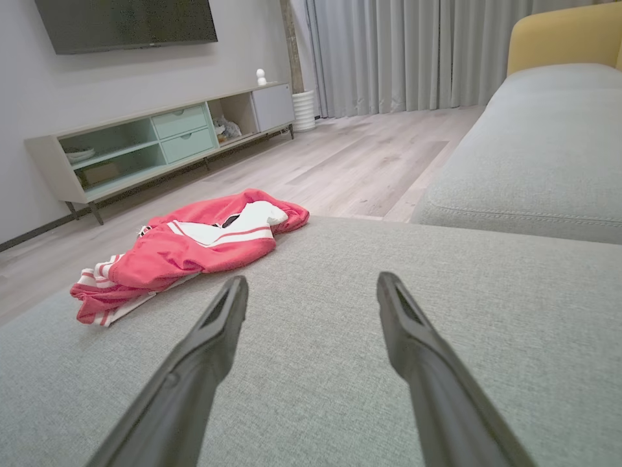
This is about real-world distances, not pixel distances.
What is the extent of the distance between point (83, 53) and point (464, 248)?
2.387m

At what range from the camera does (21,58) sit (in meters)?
1.677

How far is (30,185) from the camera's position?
1.779 meters

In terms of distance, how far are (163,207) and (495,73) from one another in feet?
10.294

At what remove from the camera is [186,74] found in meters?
2.531

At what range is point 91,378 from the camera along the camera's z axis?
24.6cm

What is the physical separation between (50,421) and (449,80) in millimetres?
3814

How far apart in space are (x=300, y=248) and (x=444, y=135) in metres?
2.304

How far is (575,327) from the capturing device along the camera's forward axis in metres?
0.203

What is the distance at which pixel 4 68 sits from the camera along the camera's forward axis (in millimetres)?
1623

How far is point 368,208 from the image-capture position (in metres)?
1.415

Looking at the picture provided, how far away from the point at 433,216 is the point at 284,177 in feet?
5.300

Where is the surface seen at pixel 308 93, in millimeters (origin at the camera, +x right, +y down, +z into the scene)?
(-24, -1386, 3306)

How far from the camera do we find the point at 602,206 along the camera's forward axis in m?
0.429

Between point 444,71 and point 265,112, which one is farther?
point 444,71

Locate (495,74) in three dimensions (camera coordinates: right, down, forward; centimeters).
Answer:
(171.7, -148.0, 307.9)

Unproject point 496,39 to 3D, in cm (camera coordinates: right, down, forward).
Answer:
(166.3, -173.8, 296.6)

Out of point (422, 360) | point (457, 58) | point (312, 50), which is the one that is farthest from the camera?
point (312, 50)

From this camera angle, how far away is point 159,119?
203.8 centimetres

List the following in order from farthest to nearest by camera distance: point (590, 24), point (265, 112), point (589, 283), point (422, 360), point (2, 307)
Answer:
point (265, 112) > point (590, 24) > point (2, 307) > point (589, 283) > point (422, 360)

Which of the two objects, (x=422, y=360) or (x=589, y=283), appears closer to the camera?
(x=422, y=360)

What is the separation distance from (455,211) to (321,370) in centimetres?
40.3
